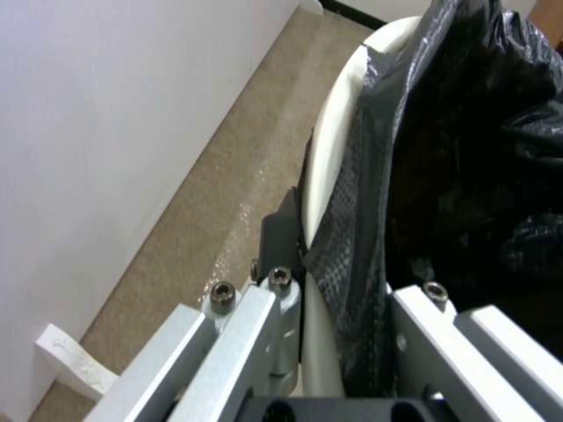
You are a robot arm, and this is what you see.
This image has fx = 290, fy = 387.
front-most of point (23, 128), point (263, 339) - point (263, 339)
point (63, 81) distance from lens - 11.8 inches
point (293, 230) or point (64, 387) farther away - point (64, 387)
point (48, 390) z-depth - 15.8 inches
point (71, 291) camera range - 15.4 inches
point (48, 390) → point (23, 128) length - 11.5 inches
